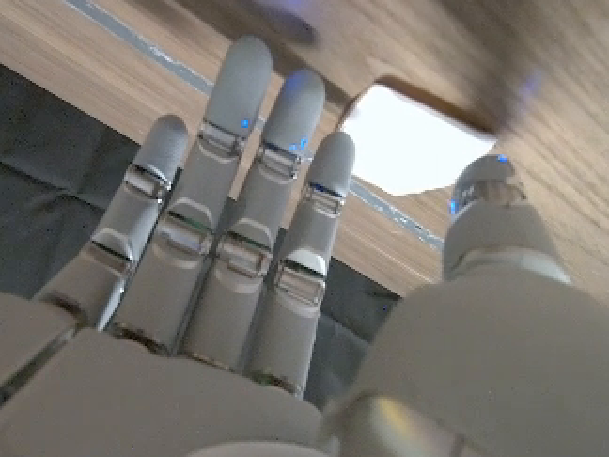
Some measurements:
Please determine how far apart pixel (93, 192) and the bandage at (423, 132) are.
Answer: It comes to 0.418 metres.
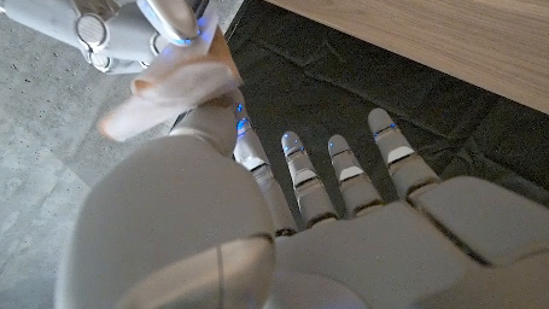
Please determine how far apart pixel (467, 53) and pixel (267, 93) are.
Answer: It comes to 0.478 metres.
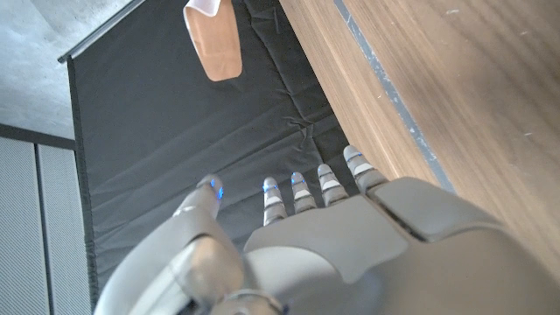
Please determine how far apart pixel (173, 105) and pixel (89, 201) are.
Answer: It comes to 0.411 metres.
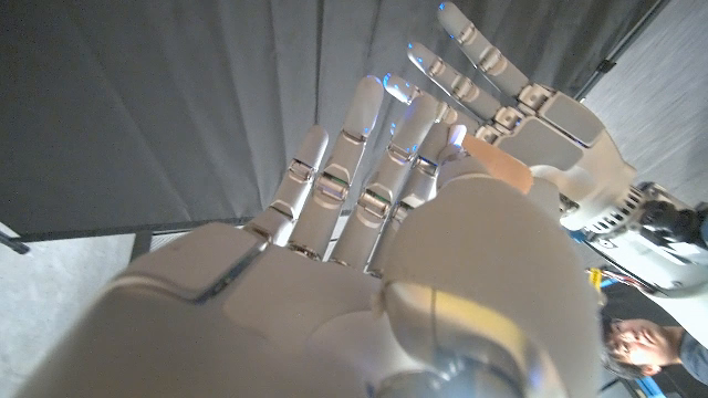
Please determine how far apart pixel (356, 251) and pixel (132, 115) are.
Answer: It comes to 0.618 metres.
